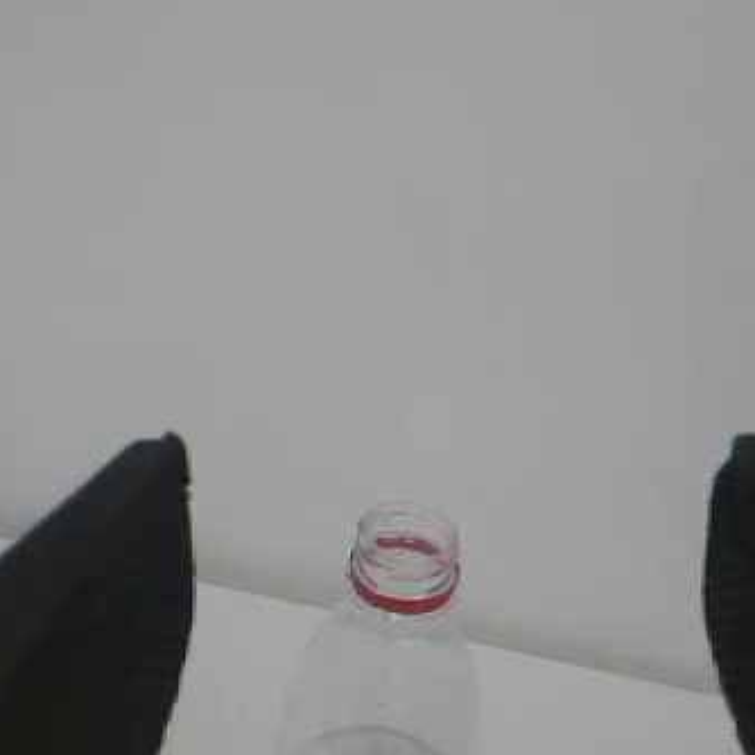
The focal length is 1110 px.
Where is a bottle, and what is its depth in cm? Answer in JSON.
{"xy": [387, 695], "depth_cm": 31.2}
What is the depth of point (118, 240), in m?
0.573
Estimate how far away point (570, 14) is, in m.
0.488
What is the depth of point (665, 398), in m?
0.553
